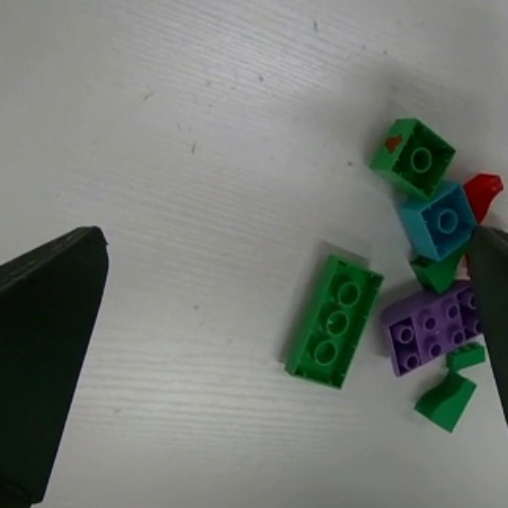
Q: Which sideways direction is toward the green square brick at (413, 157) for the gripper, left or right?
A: Right
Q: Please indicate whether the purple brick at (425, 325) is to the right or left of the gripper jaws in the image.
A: Right
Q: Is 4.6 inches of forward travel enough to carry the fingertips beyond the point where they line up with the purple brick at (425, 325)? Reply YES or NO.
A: YES
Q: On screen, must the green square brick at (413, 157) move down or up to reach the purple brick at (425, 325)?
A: Down
